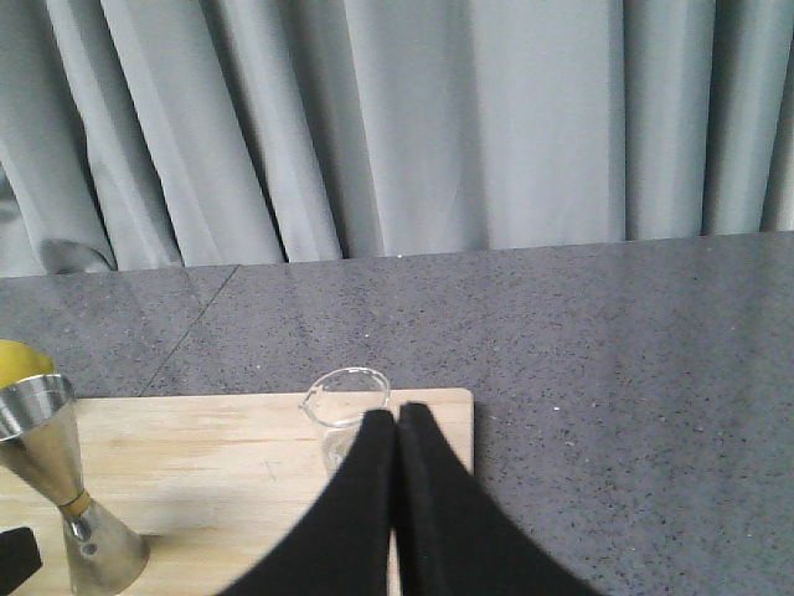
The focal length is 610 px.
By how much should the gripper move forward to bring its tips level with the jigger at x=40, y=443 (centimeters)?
13.5 centimeters
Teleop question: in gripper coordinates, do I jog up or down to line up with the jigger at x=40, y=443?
down
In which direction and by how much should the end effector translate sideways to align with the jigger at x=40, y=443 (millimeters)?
160 millimeters to the left
